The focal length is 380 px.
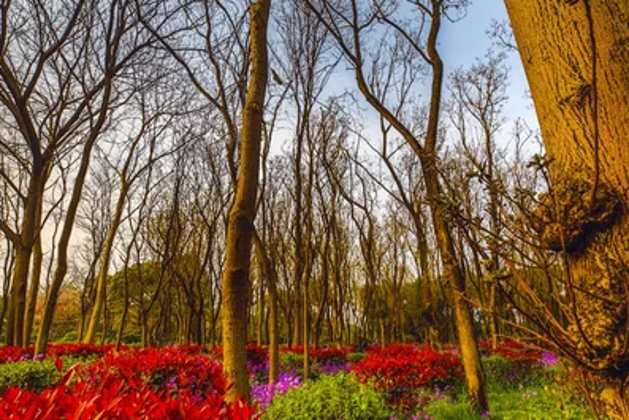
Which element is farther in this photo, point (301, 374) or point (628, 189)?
point (301, 374)

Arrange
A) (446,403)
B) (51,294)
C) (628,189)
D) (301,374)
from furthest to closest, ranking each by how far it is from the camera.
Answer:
(301,374), (51,294), (446,403), (628,189)

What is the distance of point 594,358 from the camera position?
105cm

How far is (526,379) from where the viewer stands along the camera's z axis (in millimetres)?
10099

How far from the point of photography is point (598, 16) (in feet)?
3.64

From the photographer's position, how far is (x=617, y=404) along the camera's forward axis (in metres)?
1.04

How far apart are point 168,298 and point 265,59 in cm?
1847

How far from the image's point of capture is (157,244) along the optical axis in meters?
20.2

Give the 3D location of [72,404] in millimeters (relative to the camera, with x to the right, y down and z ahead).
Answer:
(-1301, 1063, 2177)

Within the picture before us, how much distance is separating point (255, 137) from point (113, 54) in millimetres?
5843

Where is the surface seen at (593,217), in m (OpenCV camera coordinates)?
(0.80, 0.02, 1.03)

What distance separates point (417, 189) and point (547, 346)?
1562 cm

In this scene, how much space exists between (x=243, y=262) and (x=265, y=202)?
961 centimetres

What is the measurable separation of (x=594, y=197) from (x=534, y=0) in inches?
27.6

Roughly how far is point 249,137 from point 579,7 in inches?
131

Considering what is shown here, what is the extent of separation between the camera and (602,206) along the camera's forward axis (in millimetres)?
1029

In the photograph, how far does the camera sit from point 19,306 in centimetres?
887

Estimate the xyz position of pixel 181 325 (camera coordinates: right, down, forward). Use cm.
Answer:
(-841, 750, 2532)

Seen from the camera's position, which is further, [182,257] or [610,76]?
[182,257]

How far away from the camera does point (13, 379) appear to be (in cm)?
548

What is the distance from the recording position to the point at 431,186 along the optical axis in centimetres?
600

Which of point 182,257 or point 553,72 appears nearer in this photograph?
point 553,72

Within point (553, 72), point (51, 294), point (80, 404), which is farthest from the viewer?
point (51, 294)
